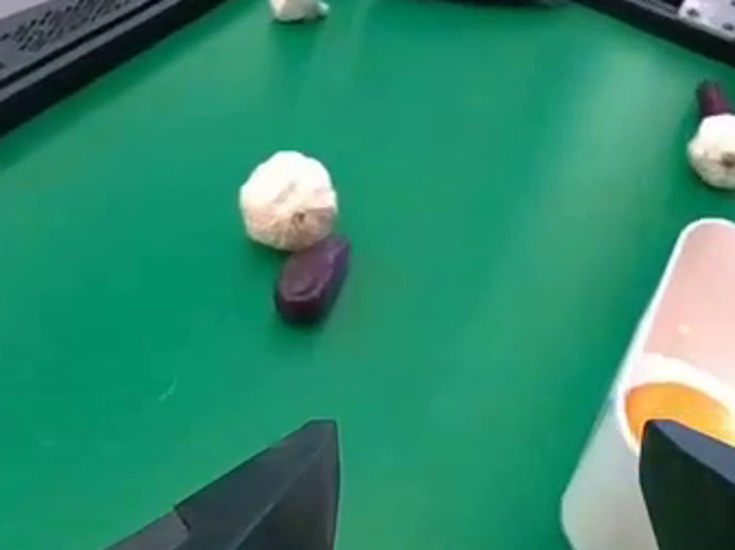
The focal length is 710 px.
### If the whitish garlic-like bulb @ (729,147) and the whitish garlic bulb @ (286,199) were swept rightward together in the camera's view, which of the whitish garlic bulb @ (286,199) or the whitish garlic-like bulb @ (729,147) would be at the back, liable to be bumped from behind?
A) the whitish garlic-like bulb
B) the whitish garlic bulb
B

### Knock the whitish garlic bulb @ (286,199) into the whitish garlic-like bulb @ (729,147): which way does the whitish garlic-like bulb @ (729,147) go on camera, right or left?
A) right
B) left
A

